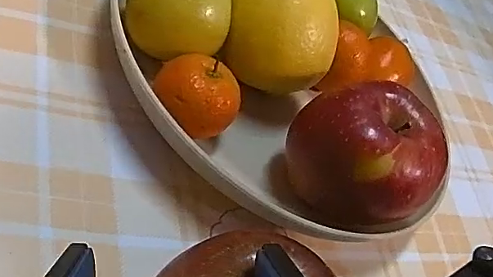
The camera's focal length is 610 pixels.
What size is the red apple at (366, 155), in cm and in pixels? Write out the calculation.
Physical size: about 5.7 cm
Edges: (350, 86), (382, 223)
Size in the image = sqrt((382 - 350)^2 + (223 - 86)^2) = 141 px
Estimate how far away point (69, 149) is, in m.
0.229
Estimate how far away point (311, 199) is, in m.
0.245
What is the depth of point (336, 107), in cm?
23.3
